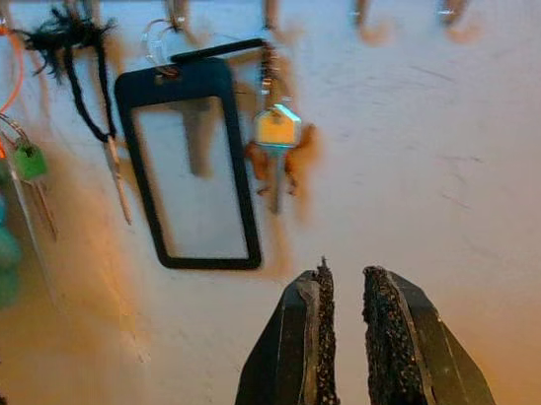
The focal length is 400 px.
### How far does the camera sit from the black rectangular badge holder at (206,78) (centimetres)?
18.5 cm

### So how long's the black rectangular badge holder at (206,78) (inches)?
4.0 in

